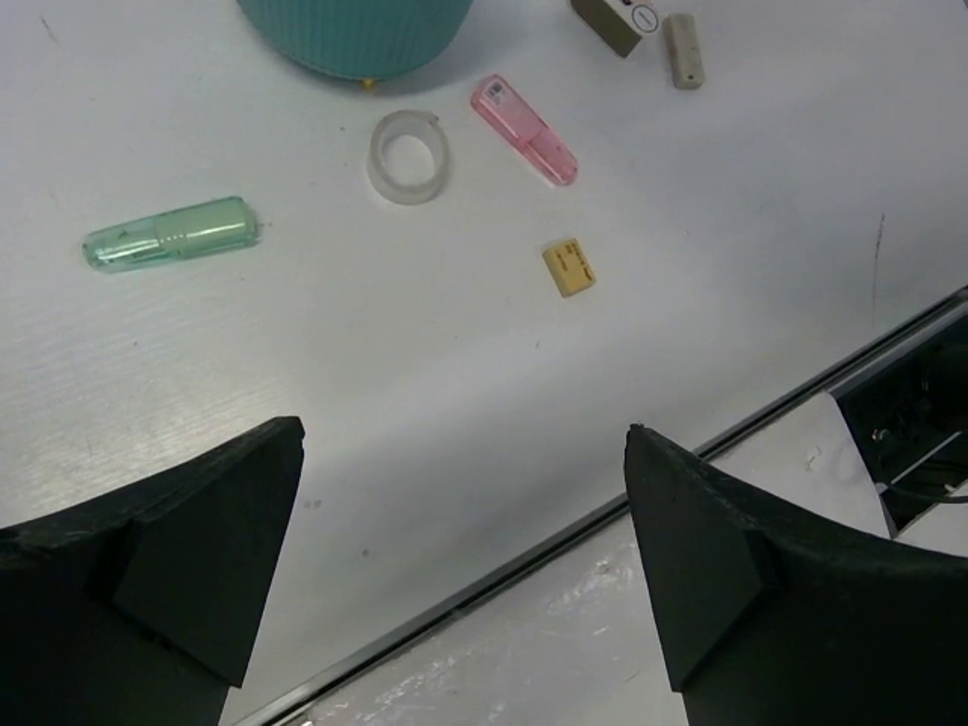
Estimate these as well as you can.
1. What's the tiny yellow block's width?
25 millimetres
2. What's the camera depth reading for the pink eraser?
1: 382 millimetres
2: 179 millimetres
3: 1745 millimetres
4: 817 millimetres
1
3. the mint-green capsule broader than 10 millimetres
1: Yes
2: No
1
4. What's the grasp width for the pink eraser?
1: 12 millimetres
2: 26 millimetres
2
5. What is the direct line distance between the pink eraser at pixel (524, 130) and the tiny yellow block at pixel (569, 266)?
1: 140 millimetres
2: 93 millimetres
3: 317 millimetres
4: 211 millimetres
2
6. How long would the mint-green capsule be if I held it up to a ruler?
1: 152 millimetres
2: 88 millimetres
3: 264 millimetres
2
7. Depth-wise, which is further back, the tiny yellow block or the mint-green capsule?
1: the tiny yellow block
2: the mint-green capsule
1
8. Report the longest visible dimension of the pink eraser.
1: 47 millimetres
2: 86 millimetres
2
